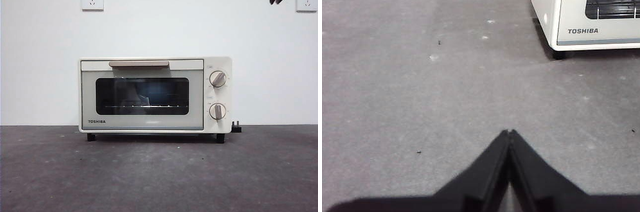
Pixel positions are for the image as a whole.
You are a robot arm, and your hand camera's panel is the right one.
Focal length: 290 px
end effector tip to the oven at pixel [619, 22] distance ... 32.1 cm
